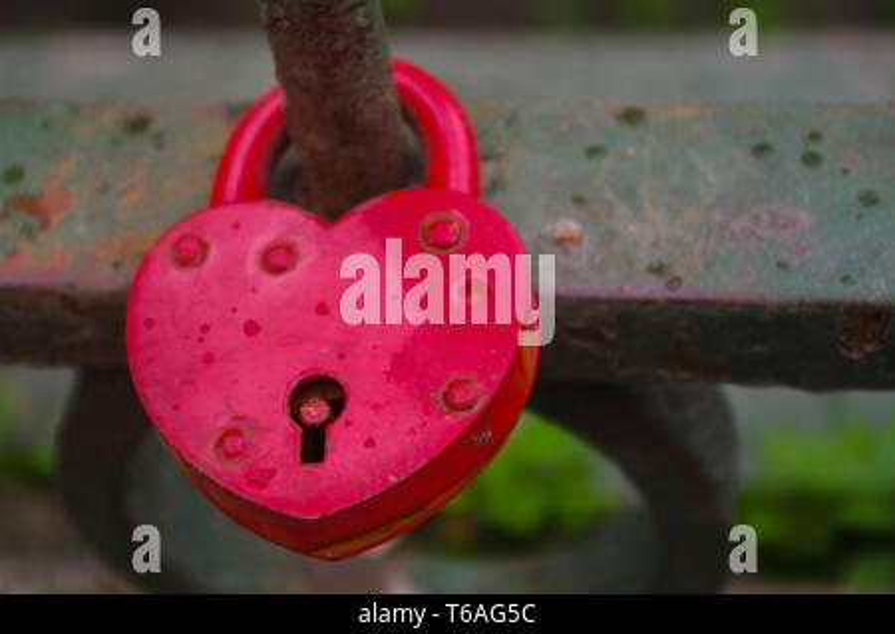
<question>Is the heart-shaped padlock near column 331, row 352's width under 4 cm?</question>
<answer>Nope.</answer>
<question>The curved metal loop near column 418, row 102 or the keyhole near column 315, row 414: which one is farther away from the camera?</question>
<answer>curved metal loop</answer>
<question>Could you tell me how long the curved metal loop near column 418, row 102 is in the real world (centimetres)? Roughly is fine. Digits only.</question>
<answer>4</answer>
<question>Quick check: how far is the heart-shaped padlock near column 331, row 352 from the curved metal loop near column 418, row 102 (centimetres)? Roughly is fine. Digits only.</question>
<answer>6</answer>
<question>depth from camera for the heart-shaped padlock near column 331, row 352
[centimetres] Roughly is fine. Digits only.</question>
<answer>25</answer>
